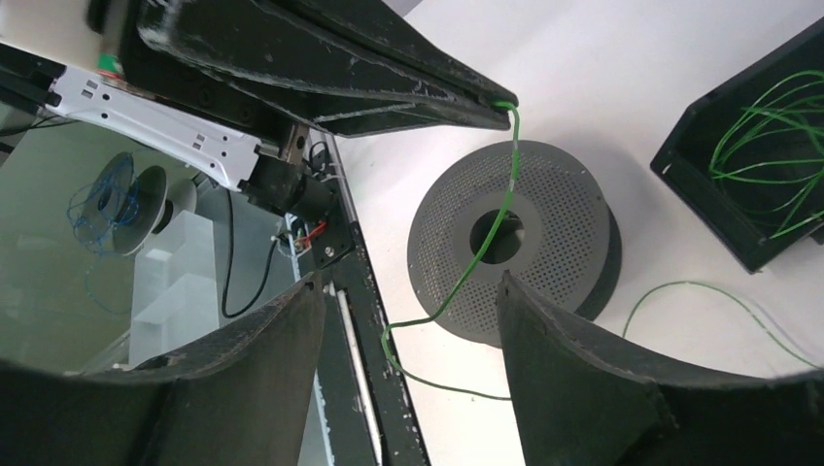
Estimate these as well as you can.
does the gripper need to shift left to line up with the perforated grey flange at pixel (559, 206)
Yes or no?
no
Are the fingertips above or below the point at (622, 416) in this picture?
above
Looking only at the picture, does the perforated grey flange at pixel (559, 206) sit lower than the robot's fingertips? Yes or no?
no
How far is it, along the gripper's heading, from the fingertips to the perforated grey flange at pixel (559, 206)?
approximately 165 millimeters
